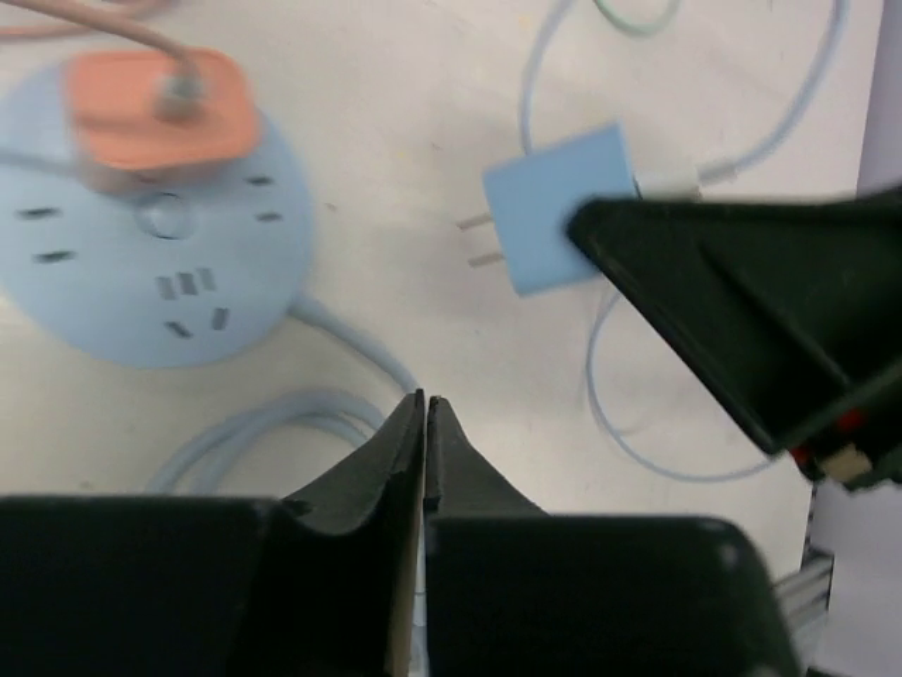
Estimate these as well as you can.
When the gripper slides sideways to push the round light-blue power strip at (157,270), which side of the gripper leads, left or right, from the camera's view?
left
To back away from the round light-blue power strip at (157,270), should the gripper move toward the left or right side of the image?
right
After flipping this image so top swaps with bottom, is the orange plug at (162,106) on the right or left?
left
